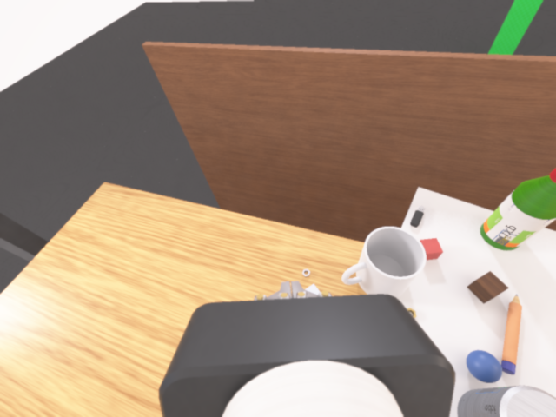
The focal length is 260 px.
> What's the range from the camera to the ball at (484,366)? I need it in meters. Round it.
0.35 m
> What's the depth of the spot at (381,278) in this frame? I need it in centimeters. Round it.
39 cm
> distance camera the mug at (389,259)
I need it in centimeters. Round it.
49 cm
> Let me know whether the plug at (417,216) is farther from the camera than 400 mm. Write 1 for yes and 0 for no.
1
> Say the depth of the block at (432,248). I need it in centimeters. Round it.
47 cm
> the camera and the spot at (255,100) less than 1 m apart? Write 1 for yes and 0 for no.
1
